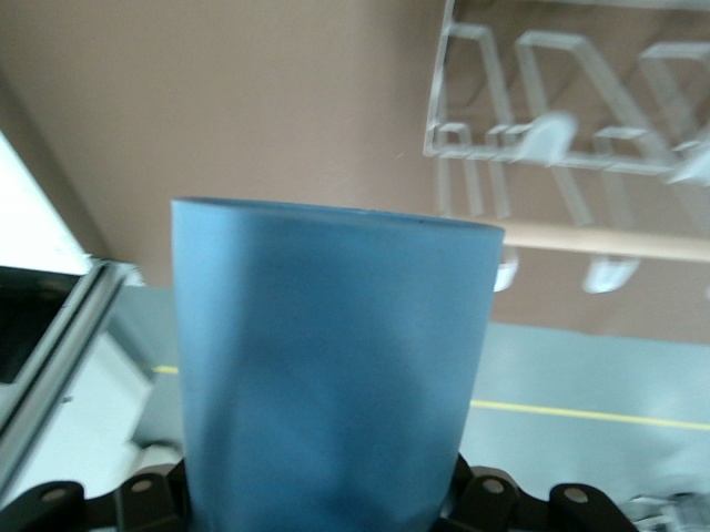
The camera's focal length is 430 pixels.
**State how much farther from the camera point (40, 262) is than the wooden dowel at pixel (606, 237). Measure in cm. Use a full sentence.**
Point (40, 262) is farther from the camera than the wooden dowel at pixel (606, 237) by 37.7 centimetres.

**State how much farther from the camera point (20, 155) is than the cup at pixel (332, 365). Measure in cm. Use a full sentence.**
Point (20, 155) is farther from the camera than the cup at pixel (332, 365) by 35.9 centimetres.

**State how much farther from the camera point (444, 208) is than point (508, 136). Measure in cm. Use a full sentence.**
Point (444, 208) is farther from the camera than point (508, 136) by 6.5 centimetres.

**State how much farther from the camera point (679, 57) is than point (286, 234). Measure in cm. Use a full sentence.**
Point (679, 57) is farther from the camera than point (286, 234) by 22.7 centimetres.

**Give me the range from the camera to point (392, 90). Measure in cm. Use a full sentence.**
Point (392, 90) sits 34.9 centimetres from the camera.

